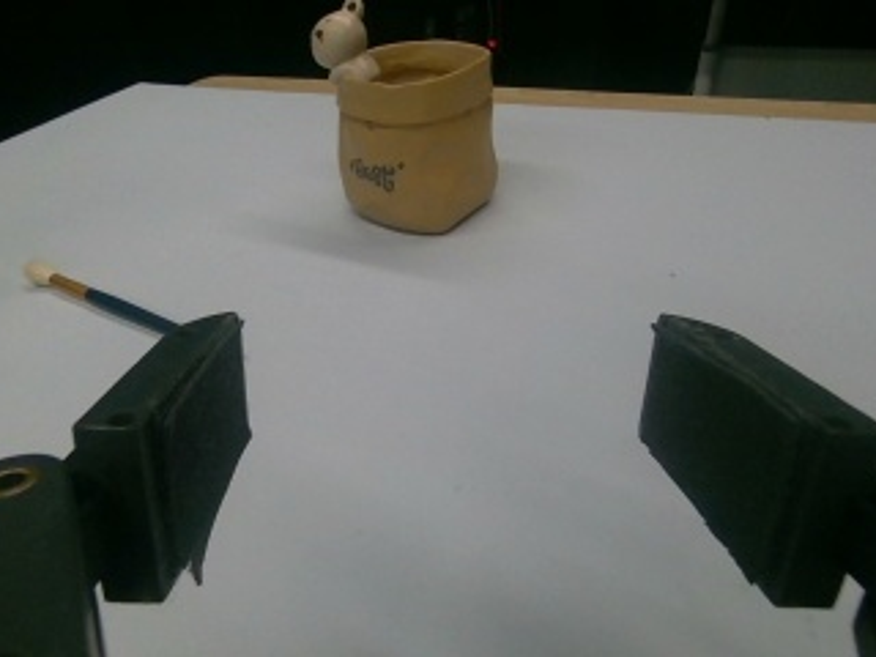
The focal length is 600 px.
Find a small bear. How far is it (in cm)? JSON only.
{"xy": [340, 31], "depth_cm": 27.3}
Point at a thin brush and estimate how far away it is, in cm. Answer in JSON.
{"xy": [42, 272], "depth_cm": 31.9}
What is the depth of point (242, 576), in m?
0.172
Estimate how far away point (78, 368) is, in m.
0.261
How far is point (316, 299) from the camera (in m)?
0.277
